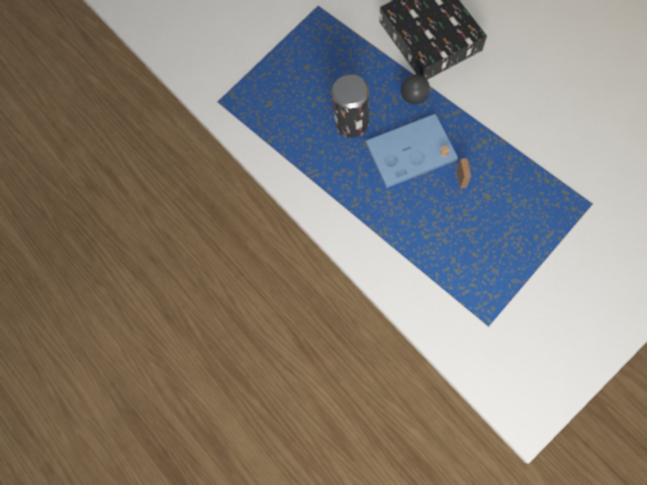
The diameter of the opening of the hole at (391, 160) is 2.4 centimetres.
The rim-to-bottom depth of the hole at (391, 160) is 0.8 centimetres.
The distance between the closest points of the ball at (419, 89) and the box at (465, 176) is 14.7 centimetres.
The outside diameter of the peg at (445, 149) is 1.5 centimetres.
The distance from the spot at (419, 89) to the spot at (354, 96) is 14.8 centimetres.
